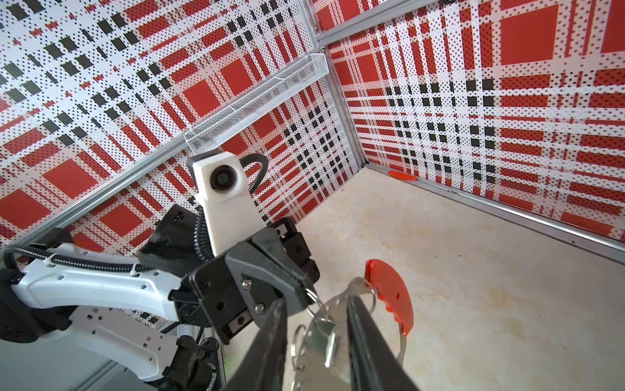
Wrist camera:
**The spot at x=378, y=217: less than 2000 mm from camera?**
Yes

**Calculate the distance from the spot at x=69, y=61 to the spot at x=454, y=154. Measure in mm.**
940 mm

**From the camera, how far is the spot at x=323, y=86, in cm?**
78.6 cm

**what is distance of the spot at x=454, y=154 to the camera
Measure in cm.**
59.5 cm

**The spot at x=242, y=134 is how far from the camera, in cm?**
70.2 cm

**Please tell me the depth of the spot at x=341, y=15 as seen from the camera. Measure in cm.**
60.4 cm

